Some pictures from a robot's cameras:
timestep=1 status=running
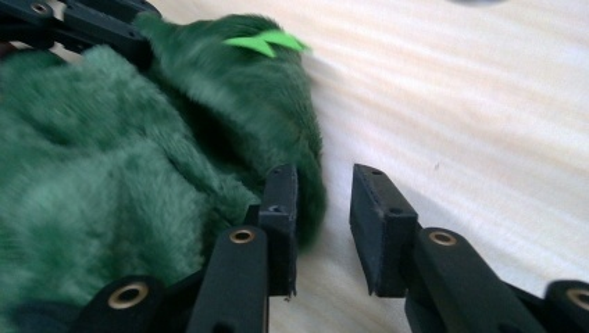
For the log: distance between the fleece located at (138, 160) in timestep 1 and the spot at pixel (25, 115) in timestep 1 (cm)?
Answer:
4
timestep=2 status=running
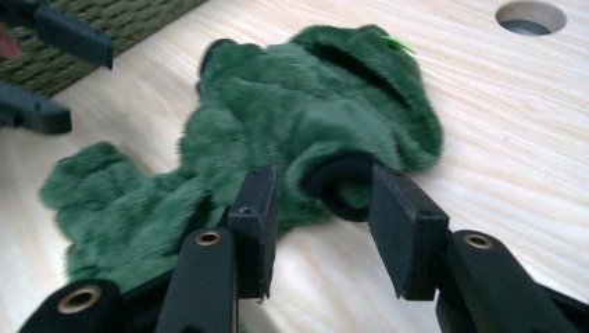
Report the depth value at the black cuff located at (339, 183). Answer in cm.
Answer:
15
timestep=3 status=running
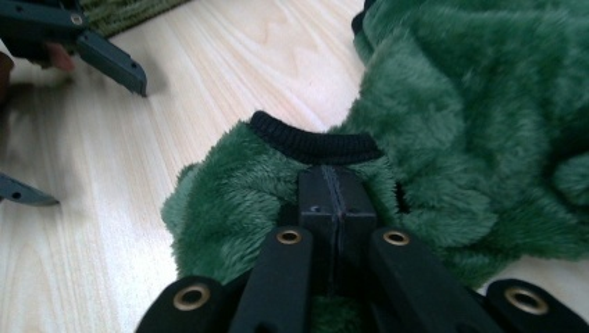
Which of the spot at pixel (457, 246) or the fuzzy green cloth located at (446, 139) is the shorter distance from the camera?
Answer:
spot at pixel (457, 246)
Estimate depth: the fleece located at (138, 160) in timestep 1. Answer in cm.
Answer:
9
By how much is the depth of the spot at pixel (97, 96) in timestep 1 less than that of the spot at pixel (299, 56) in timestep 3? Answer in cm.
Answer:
9
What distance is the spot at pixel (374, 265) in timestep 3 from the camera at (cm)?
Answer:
7
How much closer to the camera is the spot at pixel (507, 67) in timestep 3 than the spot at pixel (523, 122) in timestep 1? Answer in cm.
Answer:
4
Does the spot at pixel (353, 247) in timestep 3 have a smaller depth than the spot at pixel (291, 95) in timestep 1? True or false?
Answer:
True
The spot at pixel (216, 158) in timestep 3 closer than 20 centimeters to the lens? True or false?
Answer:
True
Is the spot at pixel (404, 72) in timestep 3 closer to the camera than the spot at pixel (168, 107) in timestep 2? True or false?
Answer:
True
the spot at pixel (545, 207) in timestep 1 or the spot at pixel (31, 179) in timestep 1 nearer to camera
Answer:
spot at pixel (31, 179) in timestep 1
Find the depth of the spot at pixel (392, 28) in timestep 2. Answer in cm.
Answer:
27
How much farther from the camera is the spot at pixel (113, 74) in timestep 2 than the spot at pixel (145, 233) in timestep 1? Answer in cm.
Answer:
21
